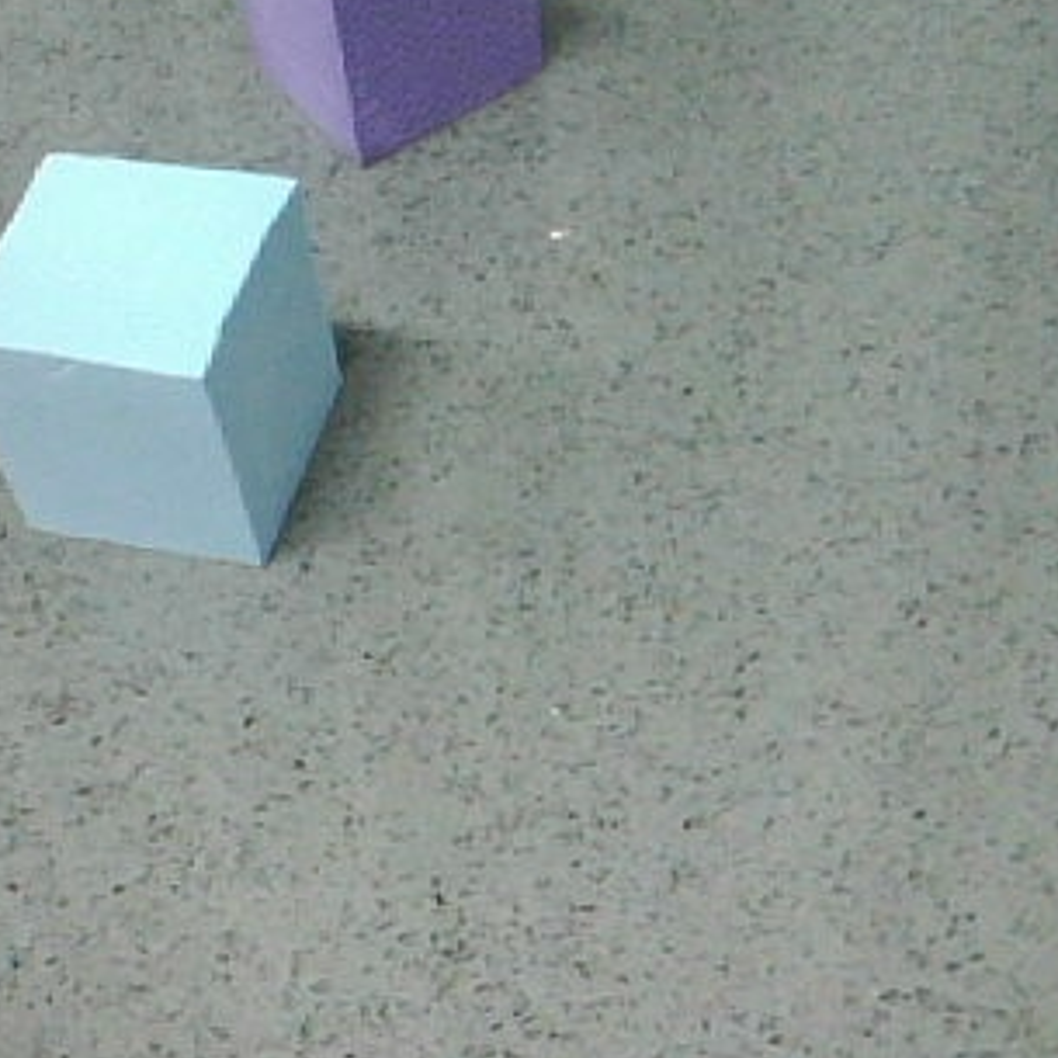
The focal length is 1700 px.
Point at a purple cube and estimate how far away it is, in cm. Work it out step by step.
Pixel: (386, 43)
Edges: (261, 58), (542, 58)
Span in pixels = 542 - 261 = 281 px
Real span ≈ 7.7 cm
Distance from the camera = focal length · real span / span in pixels = 1700 · 7.7 / 281 = 46.6 cm
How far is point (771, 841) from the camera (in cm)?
33.7
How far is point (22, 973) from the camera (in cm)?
34.1
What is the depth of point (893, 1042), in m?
0.312
